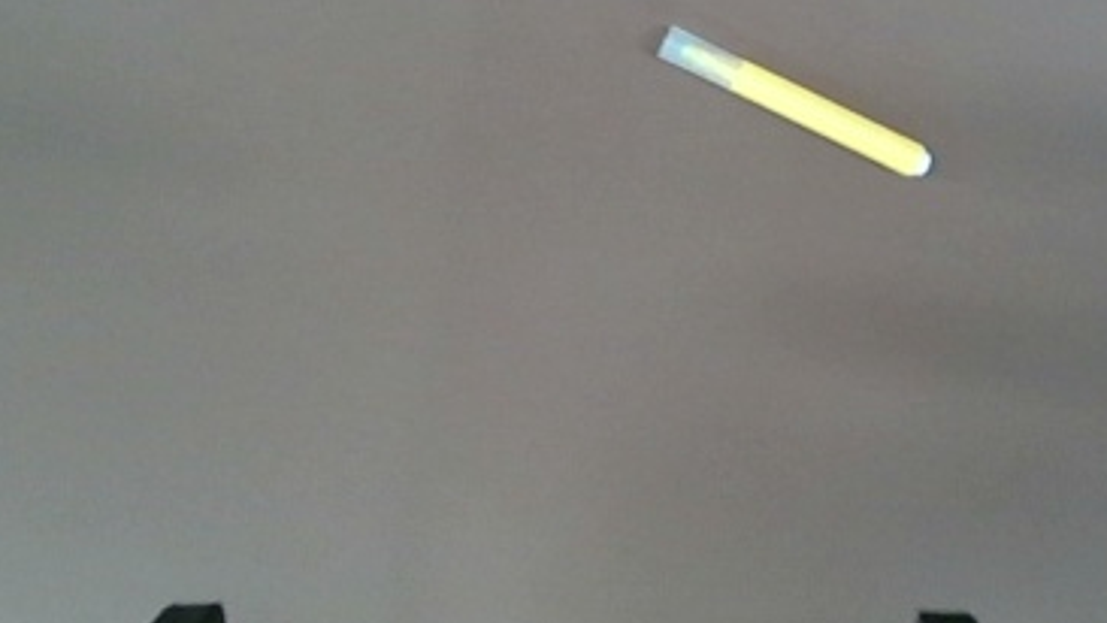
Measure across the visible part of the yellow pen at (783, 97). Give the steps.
Actual size ≈ 13.7 cm
Endpoints: (662, 39), (931, 169)
Size in pixels = √((931 − 662)² + (169 − 39)²) = 299 px
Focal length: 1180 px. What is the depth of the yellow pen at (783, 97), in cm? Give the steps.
Depth = focal length × actual size ÷ size in pixels = 1180 × 13.7 ÷ 299 = 54.1 cm
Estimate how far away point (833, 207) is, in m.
0.547
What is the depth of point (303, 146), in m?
0.540
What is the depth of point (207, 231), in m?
0.555
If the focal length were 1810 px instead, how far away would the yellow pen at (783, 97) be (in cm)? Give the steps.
Depth = focal length × actual size ÷ size in pixels = 1810 × 13.7 ÷ 299 = 82.9 cm
